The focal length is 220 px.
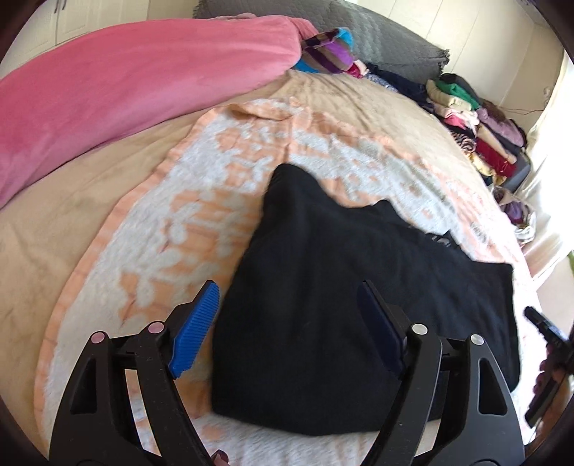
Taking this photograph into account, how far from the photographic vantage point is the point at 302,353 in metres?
0.125

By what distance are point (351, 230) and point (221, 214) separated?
12.6 centimetres

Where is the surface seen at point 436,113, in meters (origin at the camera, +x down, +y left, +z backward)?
(-0.845, -1.094, -1.173)

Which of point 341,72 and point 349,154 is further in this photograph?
point 341,72

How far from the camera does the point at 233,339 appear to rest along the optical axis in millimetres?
122

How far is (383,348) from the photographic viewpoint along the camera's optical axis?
7.2 cm

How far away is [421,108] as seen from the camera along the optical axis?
1.133 metres

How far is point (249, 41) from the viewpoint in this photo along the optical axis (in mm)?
392

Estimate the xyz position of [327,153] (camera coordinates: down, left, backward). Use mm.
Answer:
(-119, -66, -334)

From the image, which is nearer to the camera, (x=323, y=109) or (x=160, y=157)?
(x=160, y=157)

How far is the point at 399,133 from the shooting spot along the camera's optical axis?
1.839 ft

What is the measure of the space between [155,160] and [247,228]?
0.159 meters

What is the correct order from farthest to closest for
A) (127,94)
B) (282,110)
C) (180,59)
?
(282,110) > (180,59) > (127,94)

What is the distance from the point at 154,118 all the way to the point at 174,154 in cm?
11.9

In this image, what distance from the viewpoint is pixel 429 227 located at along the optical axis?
298mm

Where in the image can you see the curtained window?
[553,151]

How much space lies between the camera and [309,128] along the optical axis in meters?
0.379

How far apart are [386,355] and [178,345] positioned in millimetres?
77
